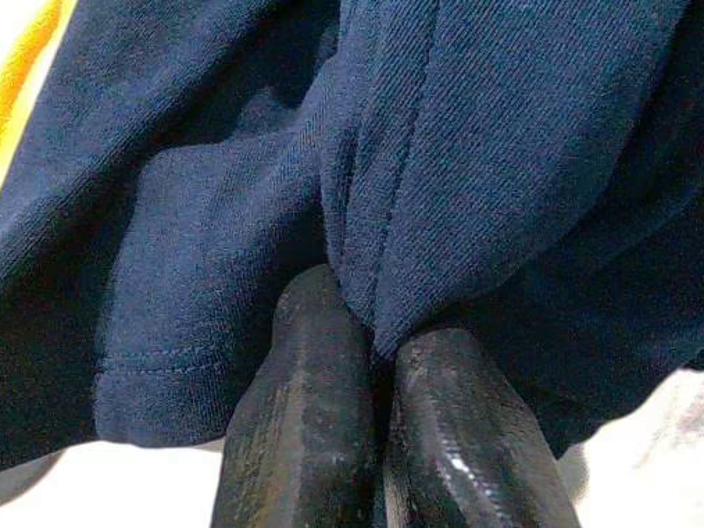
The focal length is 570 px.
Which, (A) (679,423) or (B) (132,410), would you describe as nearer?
(B) (132,410)

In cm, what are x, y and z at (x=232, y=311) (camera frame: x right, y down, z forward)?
(-1.9, 0.8, 8.9)

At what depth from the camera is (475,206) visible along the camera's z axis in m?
0.07

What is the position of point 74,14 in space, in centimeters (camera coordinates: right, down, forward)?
(-5.5, -5.0, 10.8)

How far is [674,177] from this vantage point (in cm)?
9.5

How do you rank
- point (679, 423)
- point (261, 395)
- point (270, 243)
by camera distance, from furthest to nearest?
point (679, 423) → point (270, 243) → point (261, 395)

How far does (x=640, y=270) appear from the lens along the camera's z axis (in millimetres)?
105

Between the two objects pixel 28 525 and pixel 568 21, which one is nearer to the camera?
pixel 568 21

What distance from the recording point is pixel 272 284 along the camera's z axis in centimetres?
9.0

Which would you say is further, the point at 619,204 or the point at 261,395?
the point at 619,204

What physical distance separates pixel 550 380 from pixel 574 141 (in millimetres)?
51

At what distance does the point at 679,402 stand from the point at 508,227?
2.183 ft

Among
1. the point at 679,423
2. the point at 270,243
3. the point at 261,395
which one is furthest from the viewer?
the point at 679,423

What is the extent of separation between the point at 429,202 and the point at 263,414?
0.103 ft

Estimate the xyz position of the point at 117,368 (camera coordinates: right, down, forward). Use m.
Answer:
(-0.041, 0.018, 0.095)

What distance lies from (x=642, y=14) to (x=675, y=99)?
21 mm

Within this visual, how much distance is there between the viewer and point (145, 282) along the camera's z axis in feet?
0.31

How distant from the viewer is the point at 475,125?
0.07 m

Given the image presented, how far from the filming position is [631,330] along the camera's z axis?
0.345ft

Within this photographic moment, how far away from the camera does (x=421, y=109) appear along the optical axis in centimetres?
6.8

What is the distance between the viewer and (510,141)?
6.7 centimetres

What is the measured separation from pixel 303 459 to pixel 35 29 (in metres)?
0.12
